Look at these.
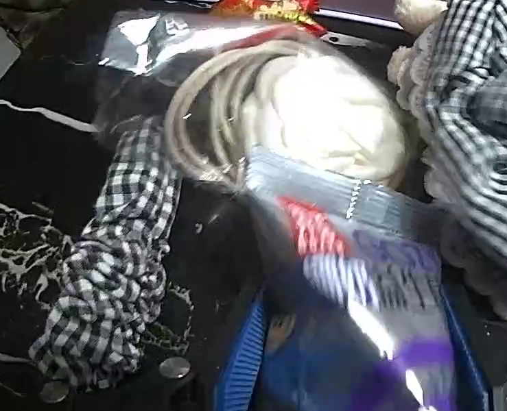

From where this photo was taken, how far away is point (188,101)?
12.3 cm.
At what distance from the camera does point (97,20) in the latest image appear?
20.5 cm.
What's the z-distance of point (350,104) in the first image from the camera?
13.3 cm.
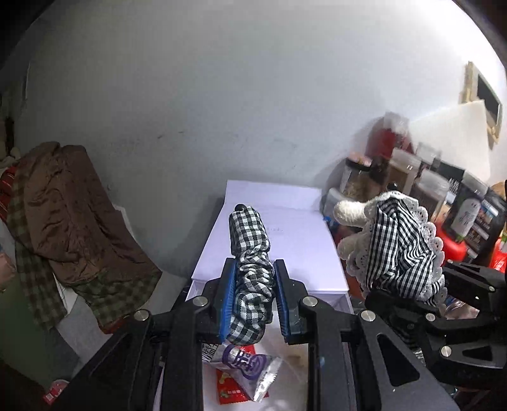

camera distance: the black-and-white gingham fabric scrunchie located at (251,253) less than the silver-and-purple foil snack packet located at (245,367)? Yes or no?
Yes.
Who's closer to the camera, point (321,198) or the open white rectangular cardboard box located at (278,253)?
The open white rectangular cardboard box located at (278,253).
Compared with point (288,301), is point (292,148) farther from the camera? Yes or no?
Yes.
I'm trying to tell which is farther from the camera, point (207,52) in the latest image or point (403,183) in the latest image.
Point (207,52) in the latest image.
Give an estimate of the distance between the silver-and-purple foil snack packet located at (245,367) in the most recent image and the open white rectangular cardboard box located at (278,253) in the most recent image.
18.3 cm.
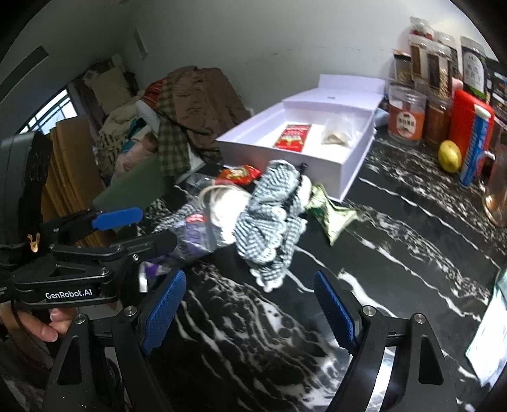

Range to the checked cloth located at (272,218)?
17.2 cm.
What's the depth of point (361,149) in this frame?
25.3 cm.
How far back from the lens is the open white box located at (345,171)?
21.4 cm.
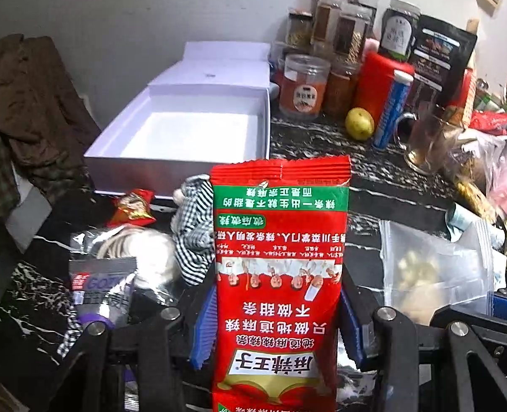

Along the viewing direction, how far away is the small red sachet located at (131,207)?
24.1 cm.
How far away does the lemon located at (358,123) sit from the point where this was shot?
39.7 cm.
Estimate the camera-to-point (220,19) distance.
53.3 cm.
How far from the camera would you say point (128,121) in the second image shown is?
43.9 cm.
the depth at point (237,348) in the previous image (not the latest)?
14.7 cm.
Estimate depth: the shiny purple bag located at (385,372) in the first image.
7.3 cm.
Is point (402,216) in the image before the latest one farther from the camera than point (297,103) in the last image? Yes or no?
No.
